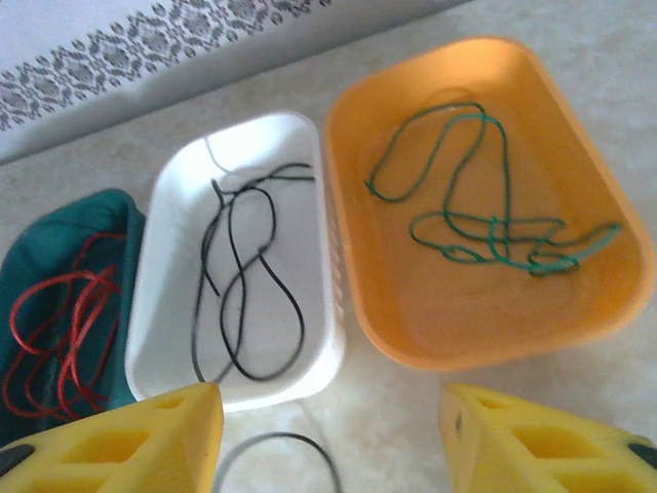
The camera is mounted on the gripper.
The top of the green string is 0.051 m above the work surface.
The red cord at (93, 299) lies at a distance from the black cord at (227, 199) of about 0.163 m.
